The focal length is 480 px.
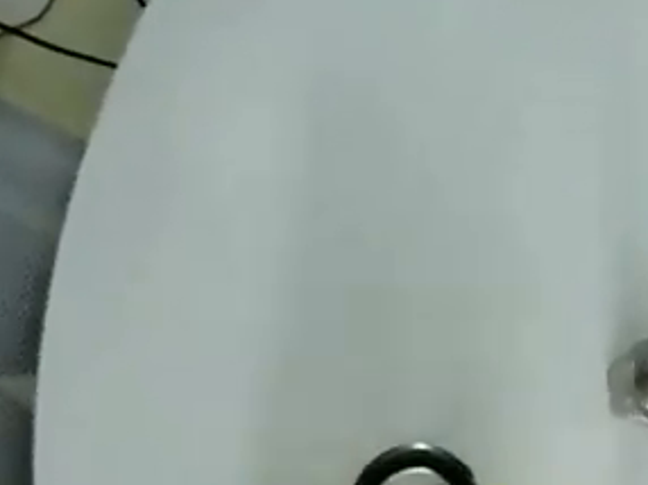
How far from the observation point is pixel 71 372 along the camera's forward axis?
0.186 metres

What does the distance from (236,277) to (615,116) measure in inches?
6.80

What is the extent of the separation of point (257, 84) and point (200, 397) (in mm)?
140

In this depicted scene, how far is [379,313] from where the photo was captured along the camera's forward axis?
16.7 cm

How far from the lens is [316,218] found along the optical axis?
0.186 meters

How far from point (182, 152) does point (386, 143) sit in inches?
3.63

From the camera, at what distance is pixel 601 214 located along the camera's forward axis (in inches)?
6.42

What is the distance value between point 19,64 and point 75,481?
1.941 metres

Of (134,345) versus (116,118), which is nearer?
(134,345)

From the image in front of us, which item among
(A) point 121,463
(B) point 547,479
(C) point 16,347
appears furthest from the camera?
(C) point 16,347

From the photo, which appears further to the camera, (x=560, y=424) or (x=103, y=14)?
(x=103, y=14)

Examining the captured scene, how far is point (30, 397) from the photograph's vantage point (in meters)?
0.196

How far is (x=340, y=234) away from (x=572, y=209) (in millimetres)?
89

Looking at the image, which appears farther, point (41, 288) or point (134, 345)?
point (41, 288)

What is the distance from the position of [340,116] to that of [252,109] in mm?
42

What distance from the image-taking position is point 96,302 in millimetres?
194

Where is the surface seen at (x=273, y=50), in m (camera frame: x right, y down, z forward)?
(-0.027, -0.095, 0.225)

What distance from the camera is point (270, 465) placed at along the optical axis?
0.155 metres

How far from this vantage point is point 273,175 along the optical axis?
197 mm

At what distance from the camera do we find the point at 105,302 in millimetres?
193

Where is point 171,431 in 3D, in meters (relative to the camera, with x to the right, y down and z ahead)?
(-0.060, 0.070, 0.167)

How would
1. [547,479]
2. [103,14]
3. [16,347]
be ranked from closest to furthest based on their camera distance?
[547,479]
[16,347]
[103,14]

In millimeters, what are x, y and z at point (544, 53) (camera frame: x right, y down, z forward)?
(99, -91, 196)
